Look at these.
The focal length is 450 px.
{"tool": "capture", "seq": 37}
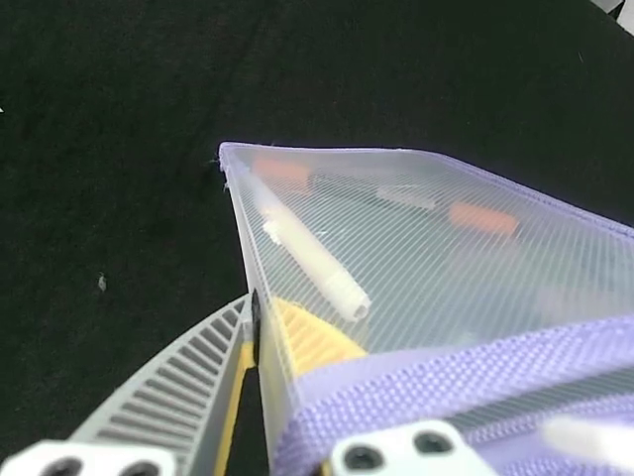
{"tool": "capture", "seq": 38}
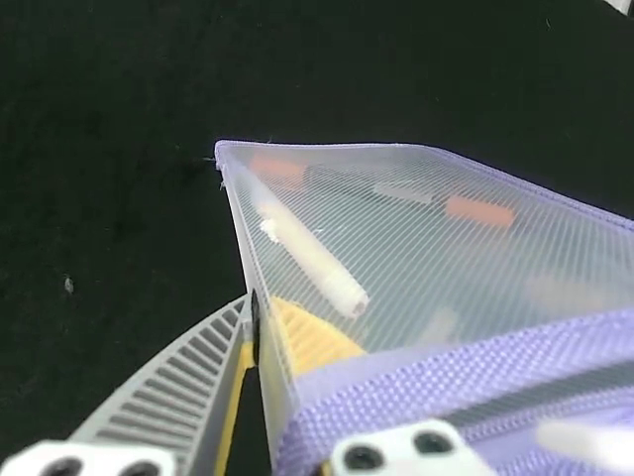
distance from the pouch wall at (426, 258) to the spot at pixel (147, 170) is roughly 16.5 cm
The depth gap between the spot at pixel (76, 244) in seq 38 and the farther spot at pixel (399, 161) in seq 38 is 5.1 cm.
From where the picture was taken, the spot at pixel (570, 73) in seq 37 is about 32.2 cm away.
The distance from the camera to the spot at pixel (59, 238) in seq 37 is 23.6 cm.
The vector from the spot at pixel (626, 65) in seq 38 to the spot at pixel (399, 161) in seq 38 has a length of 21.6 cm.
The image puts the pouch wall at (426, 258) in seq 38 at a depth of 23.2 cm.
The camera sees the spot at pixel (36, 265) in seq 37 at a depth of 23.4 cm.
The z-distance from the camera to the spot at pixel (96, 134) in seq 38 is 24.9 cm.
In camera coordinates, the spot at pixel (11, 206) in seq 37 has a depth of 23.0 cm.
